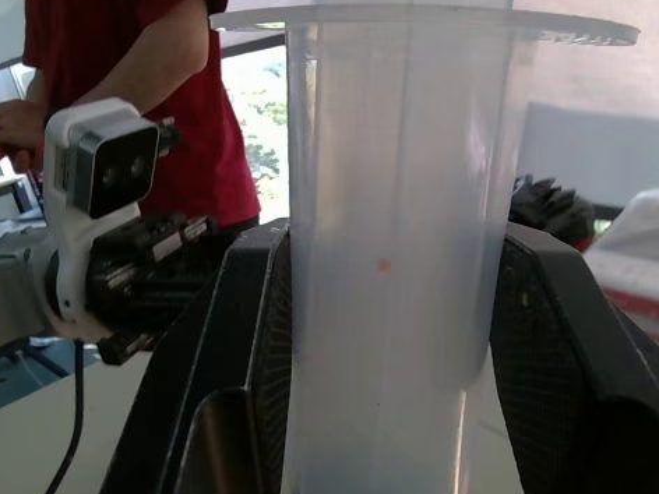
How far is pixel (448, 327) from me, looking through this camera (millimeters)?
86 mm.
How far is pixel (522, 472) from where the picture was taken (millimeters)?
That's 78 mm.
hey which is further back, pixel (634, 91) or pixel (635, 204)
I think pixel (634, 91).
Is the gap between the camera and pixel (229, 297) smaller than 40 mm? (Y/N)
N.
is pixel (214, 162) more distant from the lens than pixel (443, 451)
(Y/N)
Y.
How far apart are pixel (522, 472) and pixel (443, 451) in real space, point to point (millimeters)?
I'd say 21 mm.
